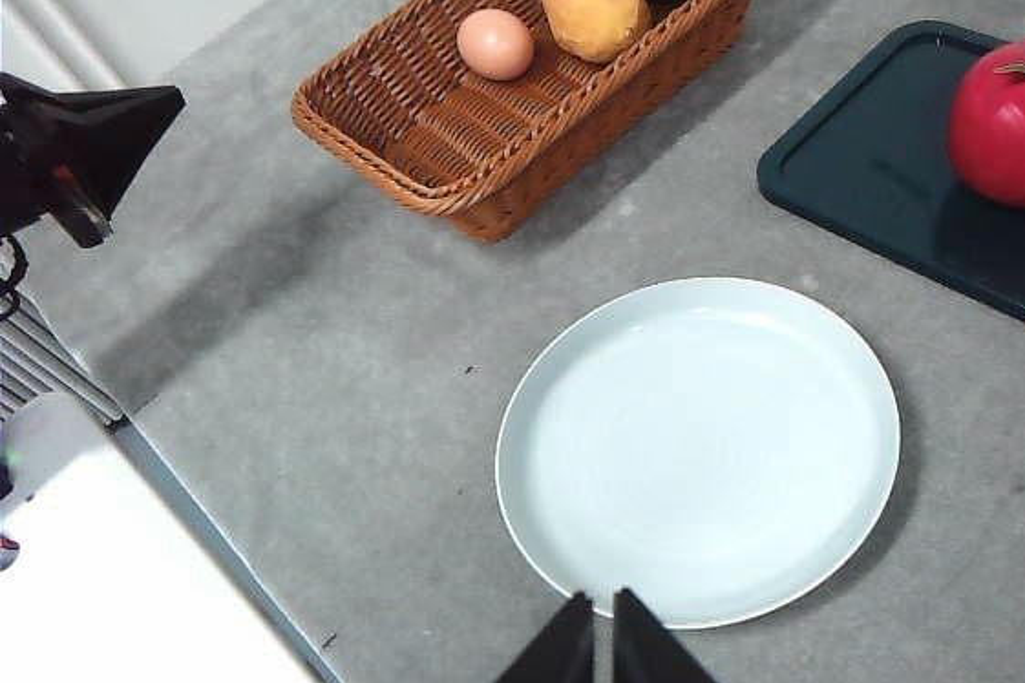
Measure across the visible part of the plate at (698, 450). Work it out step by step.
Physical size ~ 18.5 cm
Opposite edges: (514, 391), (886, 507)
Size in pixels = sqrt((886 - 514)**2 + (507 - 391)**2) = 390 px
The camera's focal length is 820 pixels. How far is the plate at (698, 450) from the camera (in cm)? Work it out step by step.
Depth = focal length * physical size / size in pixels = 820 * 18.5 / 390 = 38.9 cm
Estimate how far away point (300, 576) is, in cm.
41.3
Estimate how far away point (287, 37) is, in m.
0.71
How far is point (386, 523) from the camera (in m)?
0.42
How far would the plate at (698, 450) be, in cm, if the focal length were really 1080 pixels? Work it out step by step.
Depth = focal length * physical size / size in pixels = 1080 * 18.5 / 390 = 51.2 cm
